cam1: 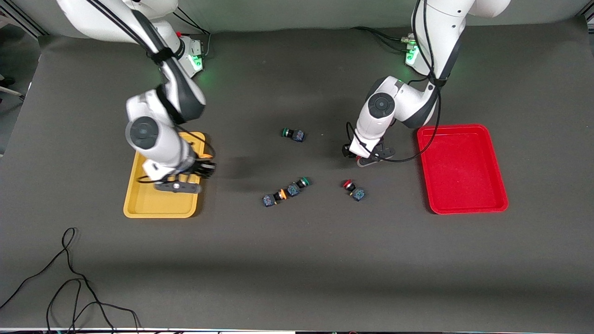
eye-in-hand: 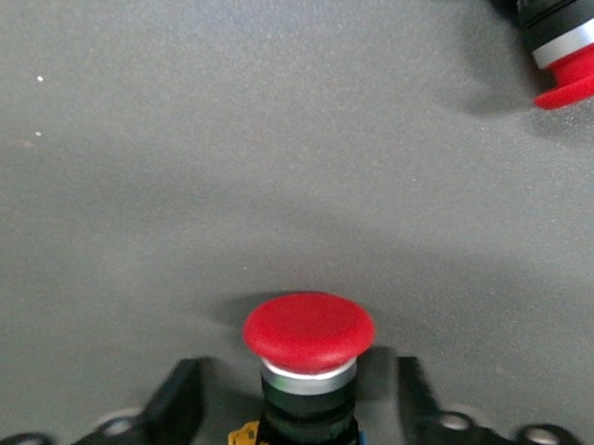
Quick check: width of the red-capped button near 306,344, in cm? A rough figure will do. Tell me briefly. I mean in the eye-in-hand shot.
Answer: roughly 4 cm
